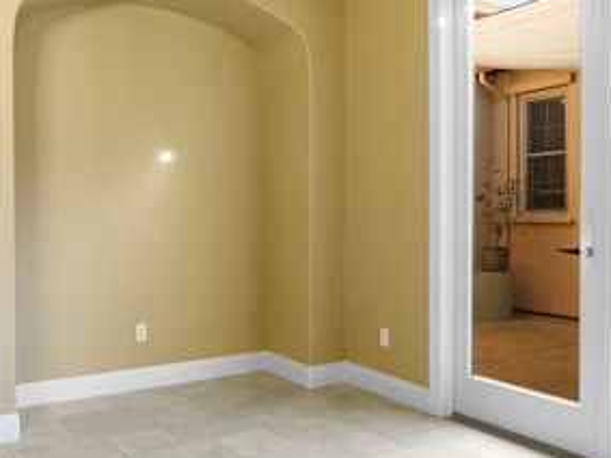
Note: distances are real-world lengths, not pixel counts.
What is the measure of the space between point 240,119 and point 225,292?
1274 millimetres

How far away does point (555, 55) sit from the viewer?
11.1 ft

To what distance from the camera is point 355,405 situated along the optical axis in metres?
4.11

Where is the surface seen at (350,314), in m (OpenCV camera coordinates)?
(0.30, 0.59, 4.60)

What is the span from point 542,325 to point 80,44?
10.7 ft

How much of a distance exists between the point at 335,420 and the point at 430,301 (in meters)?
0.88

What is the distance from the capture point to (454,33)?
12.5 ft

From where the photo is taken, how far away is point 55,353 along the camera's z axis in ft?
13.4

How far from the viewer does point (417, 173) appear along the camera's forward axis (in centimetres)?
402

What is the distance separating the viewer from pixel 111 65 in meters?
4.27

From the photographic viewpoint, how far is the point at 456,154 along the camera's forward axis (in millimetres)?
3851

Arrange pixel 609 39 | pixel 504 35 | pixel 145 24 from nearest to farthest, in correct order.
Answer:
pixel 609 39
pixel 504 35
pixel 145 24

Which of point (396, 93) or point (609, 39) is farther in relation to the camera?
point (396, 93)

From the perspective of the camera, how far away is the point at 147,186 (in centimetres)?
444

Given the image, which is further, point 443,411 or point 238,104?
point 238,104

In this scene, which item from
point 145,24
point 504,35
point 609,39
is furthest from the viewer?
point 145,24

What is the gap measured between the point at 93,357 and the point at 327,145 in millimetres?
2103

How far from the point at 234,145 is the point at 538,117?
2131 millimetres

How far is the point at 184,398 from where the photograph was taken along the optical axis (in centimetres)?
418

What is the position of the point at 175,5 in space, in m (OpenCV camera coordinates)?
(-0.88, -1.51, 4.36)

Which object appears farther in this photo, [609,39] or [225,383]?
[225,383]

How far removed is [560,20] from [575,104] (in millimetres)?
434

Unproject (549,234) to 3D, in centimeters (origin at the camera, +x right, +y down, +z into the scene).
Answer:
(129, 3, 362)
